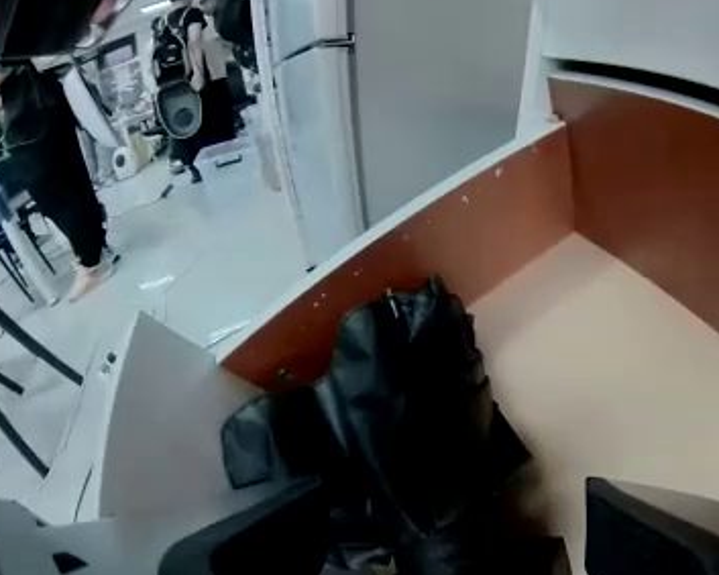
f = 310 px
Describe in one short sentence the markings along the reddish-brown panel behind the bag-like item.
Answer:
The panel has small, scattered pale specks that look like chips or scuffs.
Which one is more distant from the lens: pixel (259,266) or the spot @ (410,414)?
Answer:
Pixel (259,266)
What distance is there between pixel (345,56) and the spot @ (410,414)?
Answer:
About 0.498 metres
Determine whether pixel (373,231) is positioned farther from the camera than pixel (345,56).
Answer:
No
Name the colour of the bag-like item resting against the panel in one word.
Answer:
Black
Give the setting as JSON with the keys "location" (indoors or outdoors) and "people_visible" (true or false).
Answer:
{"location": "indoors", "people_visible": true}
